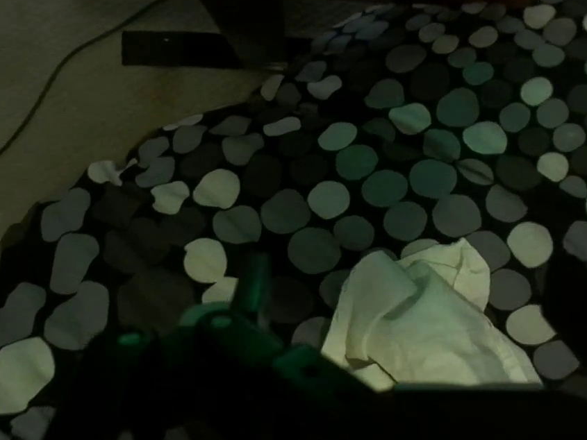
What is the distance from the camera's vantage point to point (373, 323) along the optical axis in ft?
1.445

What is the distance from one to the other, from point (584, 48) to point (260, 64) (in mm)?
776

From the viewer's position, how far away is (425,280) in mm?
449

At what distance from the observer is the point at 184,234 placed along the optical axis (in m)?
0.555

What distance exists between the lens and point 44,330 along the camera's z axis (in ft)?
1.846

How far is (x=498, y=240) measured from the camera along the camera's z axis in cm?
47.7

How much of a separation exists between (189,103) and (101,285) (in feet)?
2.505

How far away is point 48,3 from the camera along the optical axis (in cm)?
122.5

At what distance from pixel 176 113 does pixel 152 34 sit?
185 mm

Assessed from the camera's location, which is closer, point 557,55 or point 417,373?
point 417,373

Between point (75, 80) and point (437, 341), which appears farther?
point (75, 80)

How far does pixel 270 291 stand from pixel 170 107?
85.4cm

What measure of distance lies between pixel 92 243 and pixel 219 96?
71.2 cm

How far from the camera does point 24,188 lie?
1286 millimetres

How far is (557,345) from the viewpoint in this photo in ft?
1.598

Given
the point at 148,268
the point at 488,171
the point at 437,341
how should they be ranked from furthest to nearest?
the point at 148,268
the point at 488,171
the point at 437,341

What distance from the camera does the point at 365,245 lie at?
0.499 meters

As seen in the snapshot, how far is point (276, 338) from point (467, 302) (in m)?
0.181

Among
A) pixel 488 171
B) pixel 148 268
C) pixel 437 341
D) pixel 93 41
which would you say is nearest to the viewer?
pixel 437 341

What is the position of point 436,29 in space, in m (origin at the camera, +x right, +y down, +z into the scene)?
(0.160, -0.214, 0.566)

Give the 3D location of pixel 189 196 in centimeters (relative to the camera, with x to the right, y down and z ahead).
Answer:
(-11.7, -2.6, 58.1)

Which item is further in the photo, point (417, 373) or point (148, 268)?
point (148, 268)

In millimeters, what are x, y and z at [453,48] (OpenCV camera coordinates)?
(171, -184, 542)
